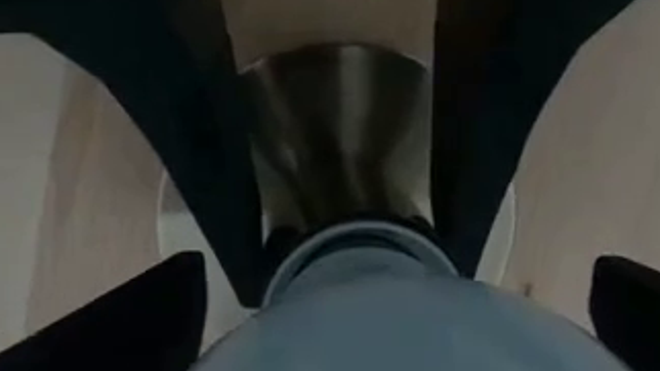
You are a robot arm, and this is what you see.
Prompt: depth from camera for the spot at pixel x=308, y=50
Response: About 176 millimetres.

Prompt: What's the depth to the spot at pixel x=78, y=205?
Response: About 189 millimetres.

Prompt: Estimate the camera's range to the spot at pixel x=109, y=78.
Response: About 102 millimetres.

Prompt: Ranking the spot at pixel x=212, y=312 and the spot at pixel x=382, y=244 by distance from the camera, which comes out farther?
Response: The spot at pixel x=212, y=312.

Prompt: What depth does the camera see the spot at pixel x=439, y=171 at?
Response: About 135 millimetres.

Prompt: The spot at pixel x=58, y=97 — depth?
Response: About 182 millimetres.

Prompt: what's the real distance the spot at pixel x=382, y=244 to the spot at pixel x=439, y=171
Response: About 21 millimetres.

